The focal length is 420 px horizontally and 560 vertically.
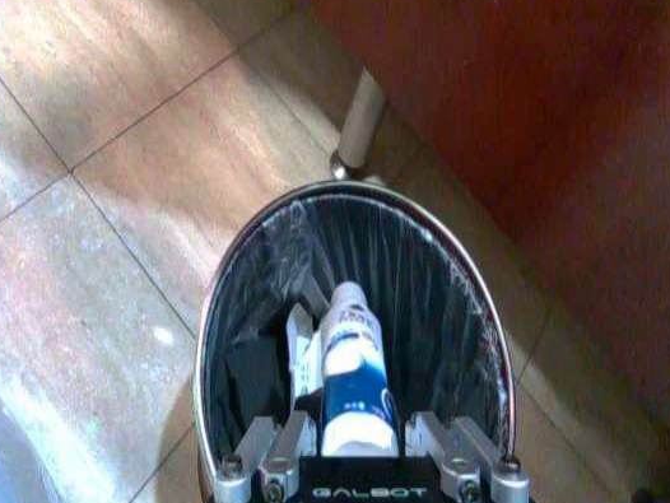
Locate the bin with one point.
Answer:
(236,294)

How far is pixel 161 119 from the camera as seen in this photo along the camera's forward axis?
614 mm

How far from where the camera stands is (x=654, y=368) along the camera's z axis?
1.313ft

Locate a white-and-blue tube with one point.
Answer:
(350, 376)

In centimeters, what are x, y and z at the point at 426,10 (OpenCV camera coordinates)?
(8.6, -17.2, 40.1)

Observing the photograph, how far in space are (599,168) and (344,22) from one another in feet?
0.92

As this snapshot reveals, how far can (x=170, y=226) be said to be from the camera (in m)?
0.56

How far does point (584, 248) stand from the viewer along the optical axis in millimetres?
396

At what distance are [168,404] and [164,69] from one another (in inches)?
15.36

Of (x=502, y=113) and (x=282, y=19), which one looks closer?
(x=502, y=113)

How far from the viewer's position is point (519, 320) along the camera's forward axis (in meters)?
0.64

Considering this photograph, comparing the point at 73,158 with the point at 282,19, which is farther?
the point at 282,19

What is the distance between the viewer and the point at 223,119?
64.2 cm

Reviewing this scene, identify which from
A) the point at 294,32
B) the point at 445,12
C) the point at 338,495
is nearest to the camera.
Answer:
the point at 338,495

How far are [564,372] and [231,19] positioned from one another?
692 mm

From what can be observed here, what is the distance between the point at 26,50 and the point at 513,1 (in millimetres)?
641

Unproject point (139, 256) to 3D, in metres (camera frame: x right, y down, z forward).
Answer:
(-0.253, 0.005, 0.533)

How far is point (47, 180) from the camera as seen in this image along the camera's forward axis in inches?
21.14

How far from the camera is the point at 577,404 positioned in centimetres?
61.2
